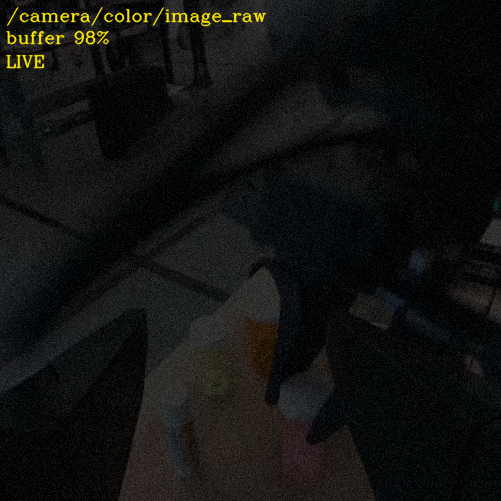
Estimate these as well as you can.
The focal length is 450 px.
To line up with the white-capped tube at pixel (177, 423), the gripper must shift left.
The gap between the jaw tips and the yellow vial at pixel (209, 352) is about 0.21 meters.
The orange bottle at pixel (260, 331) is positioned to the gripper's right.
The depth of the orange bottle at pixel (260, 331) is 0.33 meters.
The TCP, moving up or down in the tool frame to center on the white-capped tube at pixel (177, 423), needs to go 0.12 meters down.
